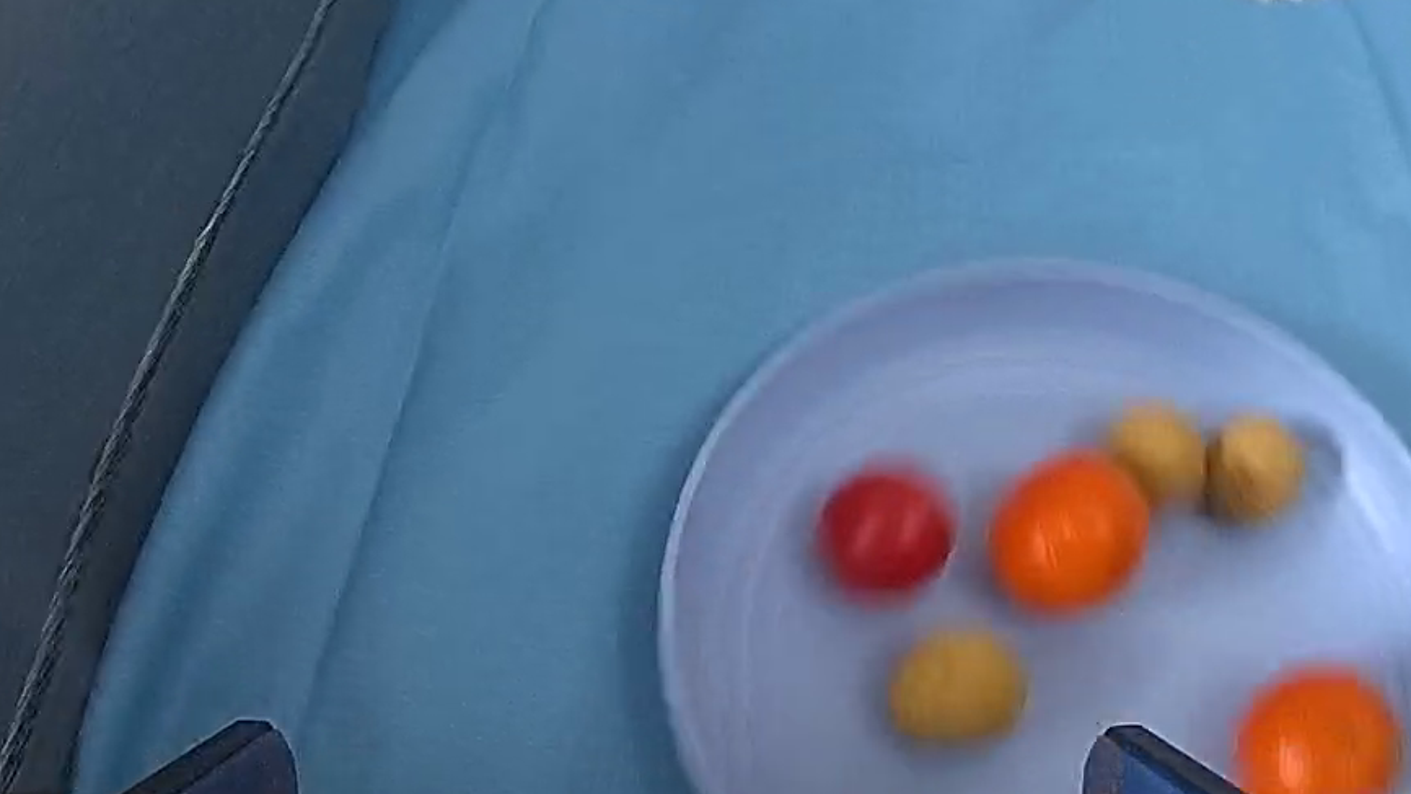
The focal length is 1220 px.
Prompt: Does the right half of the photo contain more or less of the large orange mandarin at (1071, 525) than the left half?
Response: More.

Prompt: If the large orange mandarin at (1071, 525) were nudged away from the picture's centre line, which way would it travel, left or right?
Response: Right.

